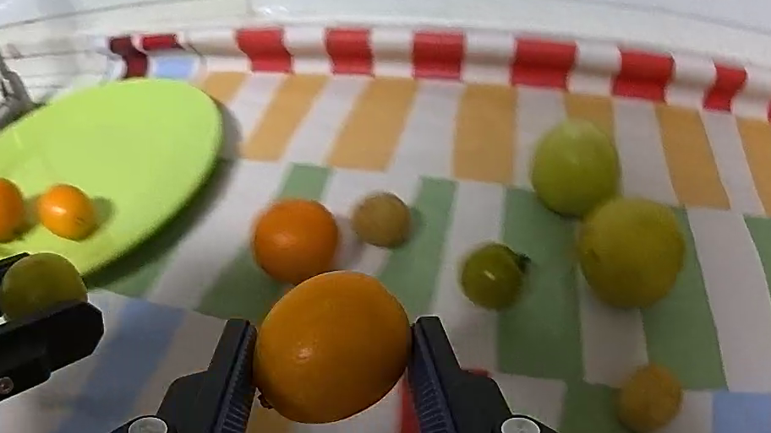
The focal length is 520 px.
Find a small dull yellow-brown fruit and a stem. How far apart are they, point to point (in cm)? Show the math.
Small dull yellow-brown fruit: pixel (382, 219), depth ≈ 24.6 cm
Stem: pixel (522, 264), depth ≈ 21.1 cm
Difference across the image ≈ 6.0 cm
Depth difference = 24.6 - 21.1 = 3.5 cm
Total distance = √(difference across the image² + depth difference²) = √(6.0² + 3.5²) = 6.9 cm
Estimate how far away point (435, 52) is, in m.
0.353
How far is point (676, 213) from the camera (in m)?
0.243
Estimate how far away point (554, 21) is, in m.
0.329
